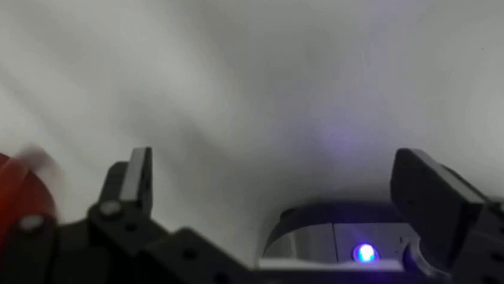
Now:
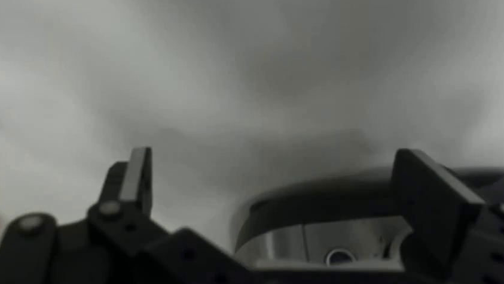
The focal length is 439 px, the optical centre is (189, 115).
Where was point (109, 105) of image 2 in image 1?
[167, 120]
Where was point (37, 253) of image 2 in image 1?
on the gripper
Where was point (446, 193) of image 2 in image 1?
on the gripper
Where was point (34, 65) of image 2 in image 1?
[115, 87]
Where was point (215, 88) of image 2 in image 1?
[250, 106]
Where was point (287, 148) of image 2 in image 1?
[307, 158]
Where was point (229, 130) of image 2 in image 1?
[261, 142]
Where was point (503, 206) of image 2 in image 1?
on the gripper
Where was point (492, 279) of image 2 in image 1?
on the gripper
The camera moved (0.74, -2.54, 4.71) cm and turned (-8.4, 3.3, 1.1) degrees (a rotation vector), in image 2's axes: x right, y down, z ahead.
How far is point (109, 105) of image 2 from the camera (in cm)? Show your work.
Match in image 1: (167, 120)
Lens distortion: small
Without the rotation = (167, 120) rotated by (8.4, -3.3, -1.1) degrees = (141, 56)
Parallax in y = 56 − 105 = -49 px
Pixels from centre = 56 − 115 = -59 px
Depth = (focal length × move down − pixels from centre × move ahead) / parallax = (439 × (-2.54) − (-59) × 4.71) / (-49) = (-1115.06 − (-277.89)) / (-49) = -837.17 / (-49) = 17.1 cm
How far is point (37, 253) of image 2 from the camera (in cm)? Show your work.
Match in image 1: it moves with the camera, so can't triangulate
Depth ≈ 9.7 cm
